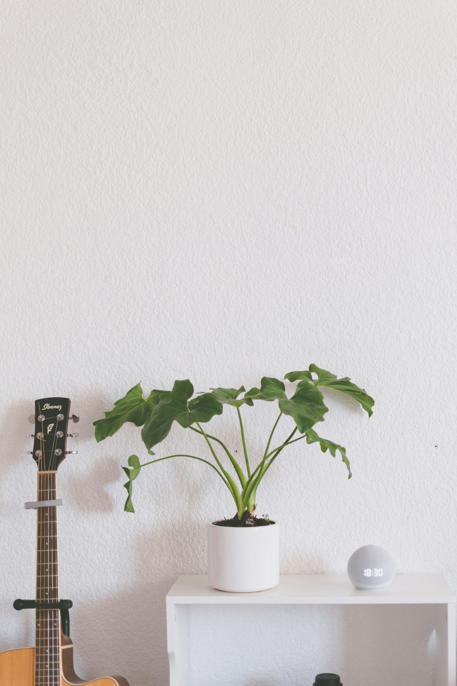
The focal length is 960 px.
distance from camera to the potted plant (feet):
6.5
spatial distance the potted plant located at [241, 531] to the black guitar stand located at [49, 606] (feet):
1.5
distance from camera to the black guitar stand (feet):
6.8
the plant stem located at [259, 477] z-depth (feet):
6.7
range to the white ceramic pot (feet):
6.5
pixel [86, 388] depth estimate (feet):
7.3
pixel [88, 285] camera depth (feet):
7.4
